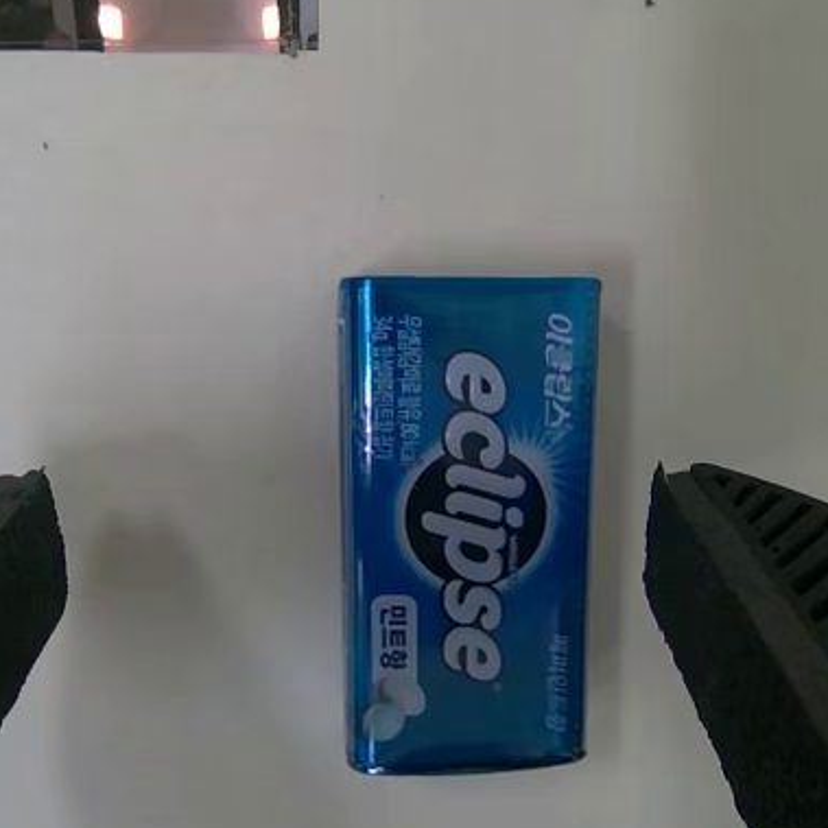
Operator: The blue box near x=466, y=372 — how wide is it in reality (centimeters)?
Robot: 3.7 cm.
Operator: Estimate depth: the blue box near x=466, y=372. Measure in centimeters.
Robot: 12.7 cm.
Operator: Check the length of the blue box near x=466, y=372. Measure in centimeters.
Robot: 7.6 cm.
